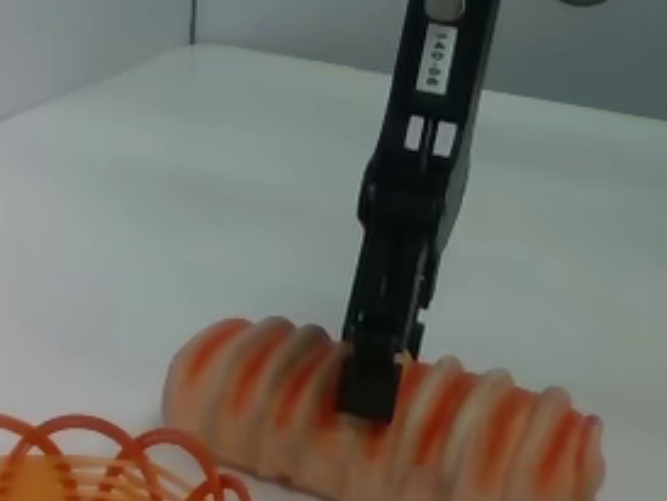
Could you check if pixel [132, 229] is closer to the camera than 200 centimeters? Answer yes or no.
yes
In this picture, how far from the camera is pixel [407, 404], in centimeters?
Pixel [407, 404] sits about 44.3 centimeters away.
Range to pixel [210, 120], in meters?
It's roughly 0.825 meters from the lens.
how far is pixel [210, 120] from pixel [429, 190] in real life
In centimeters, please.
Just about 43.5 centimeters.
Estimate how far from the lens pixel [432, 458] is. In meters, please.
Roughly 0.443 meters.
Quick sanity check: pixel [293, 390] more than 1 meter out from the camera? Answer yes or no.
no
